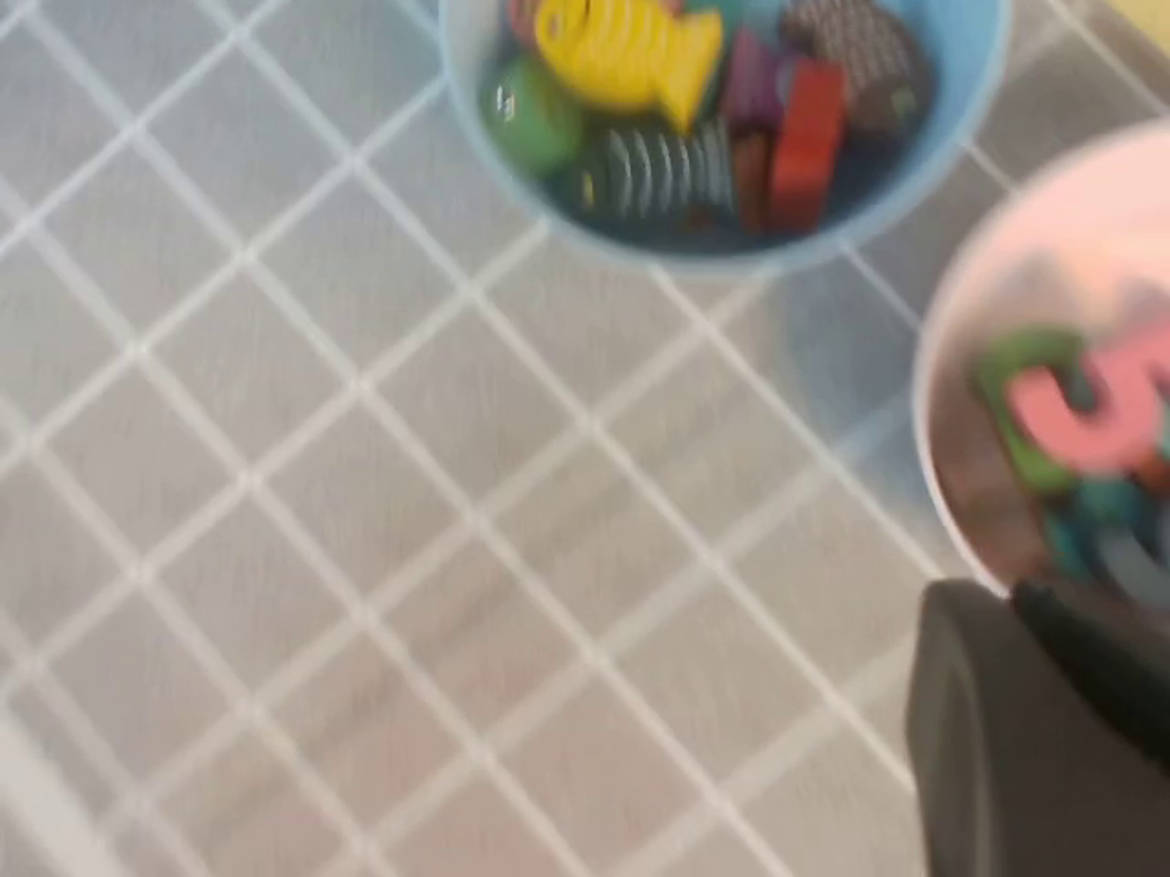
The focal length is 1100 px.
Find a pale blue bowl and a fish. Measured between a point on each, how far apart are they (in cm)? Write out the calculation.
Pale blue bowl: at (960, 31), depth ≈ 24.2 cm
Fish: at (631, 59), depth ≈ 24.3 cm
Gap in the image plane ≈ 7.2 cm
Depth gap = 24.3 − 24.2 = 0.1 cm
Total distance = √(gap in the image plane² + depth gap²) = √(7.2² + 0.1²) = 7.2 cm
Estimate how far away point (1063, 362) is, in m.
0.246
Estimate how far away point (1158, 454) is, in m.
0.240
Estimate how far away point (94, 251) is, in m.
0.298
